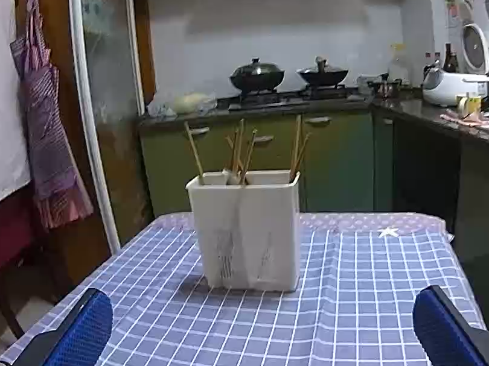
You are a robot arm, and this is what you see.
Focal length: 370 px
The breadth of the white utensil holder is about 140mm.
